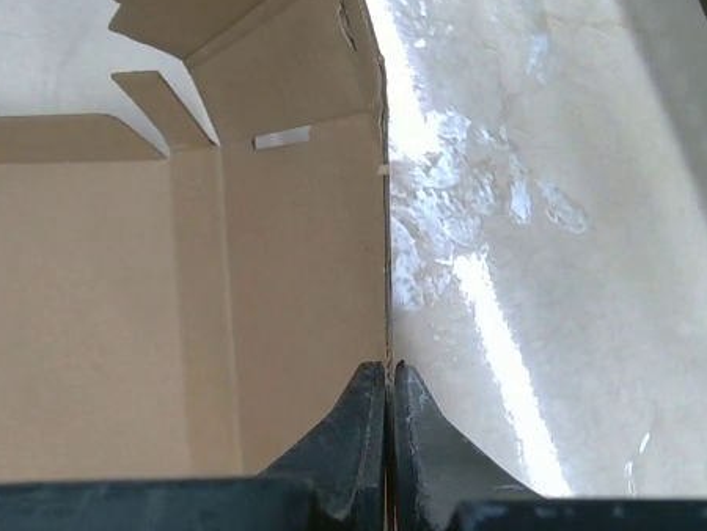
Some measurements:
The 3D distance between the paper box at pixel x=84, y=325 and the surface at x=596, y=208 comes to 24.2 cm.
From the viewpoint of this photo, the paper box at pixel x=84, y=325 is 28.2 cm away.
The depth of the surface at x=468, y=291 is 29.2 cm.
